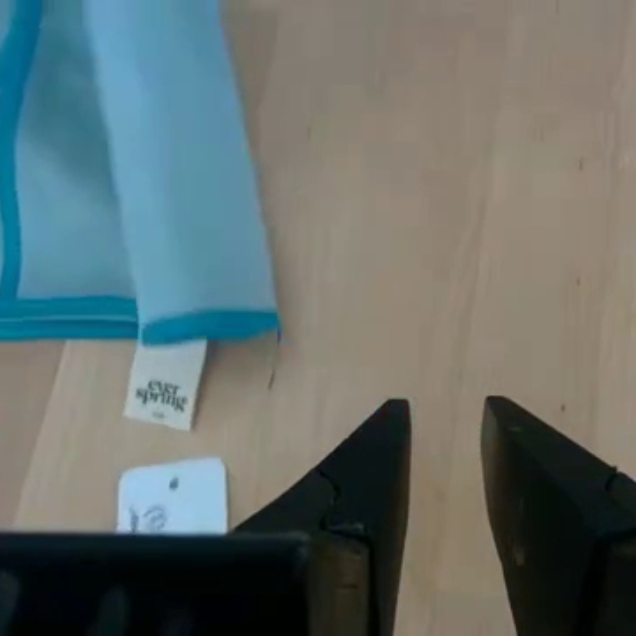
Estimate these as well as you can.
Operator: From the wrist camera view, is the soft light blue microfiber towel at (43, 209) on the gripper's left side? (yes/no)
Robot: yes
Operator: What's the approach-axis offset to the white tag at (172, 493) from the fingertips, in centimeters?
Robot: approximately 6.1 cm
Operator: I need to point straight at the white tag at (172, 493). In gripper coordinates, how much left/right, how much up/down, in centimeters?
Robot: left 8.4 cm, then down 6.2 cm
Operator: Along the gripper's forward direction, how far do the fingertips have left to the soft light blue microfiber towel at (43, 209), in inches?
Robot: approximately 4.5 in
